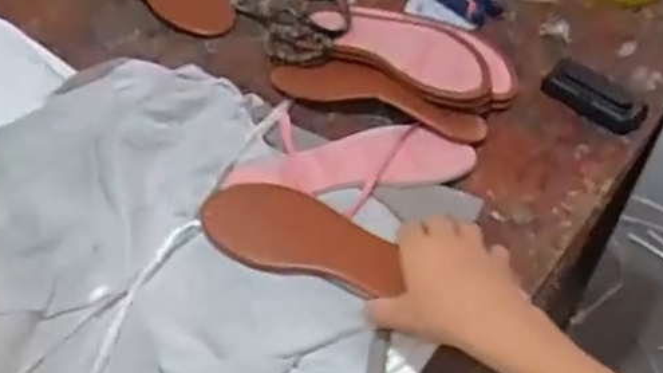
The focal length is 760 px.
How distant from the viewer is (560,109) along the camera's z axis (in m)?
0.792

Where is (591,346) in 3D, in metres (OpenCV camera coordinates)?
(0.544, 0.335, 1.554)

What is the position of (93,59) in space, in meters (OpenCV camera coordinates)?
(-0.254, -0.135, 0.825)

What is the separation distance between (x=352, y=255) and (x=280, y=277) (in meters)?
0.063

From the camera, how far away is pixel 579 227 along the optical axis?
2.274 feet

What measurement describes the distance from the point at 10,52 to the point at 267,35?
27.0 cm

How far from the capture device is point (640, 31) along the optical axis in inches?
36.18

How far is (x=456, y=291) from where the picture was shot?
52.3 centimetres

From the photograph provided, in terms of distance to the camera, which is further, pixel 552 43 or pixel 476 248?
pixel 552 43

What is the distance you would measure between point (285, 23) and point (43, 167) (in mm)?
307

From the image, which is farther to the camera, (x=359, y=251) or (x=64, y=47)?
(x=64, y=47)

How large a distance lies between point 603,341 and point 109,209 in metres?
1.216

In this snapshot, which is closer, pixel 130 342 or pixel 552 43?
pixel 130 342

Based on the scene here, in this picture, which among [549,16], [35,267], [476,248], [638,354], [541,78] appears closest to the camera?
[476,248]

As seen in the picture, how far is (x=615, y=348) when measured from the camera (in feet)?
5.123

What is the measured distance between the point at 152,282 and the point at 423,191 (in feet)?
0.826

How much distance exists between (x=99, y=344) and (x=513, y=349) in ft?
1.013

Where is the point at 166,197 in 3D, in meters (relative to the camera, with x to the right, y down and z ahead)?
(-0.145, 0.010, 0.676)

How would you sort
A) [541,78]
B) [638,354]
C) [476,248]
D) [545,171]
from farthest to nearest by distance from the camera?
[638,354] → [541,78] → [545,171] → [476,248]

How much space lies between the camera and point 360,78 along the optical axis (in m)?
0.796

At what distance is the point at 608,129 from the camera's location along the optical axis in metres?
0.780

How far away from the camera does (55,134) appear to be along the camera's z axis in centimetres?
72.1

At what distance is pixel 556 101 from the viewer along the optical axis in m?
0.796
